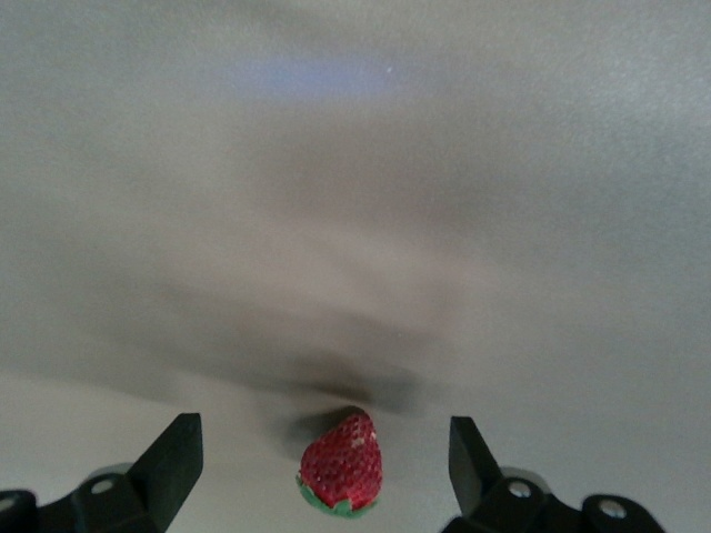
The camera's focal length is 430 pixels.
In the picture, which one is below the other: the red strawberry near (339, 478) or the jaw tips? The red strawberry near (339, 478).
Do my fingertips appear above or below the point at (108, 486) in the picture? Above.
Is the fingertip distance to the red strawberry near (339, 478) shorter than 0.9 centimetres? No.
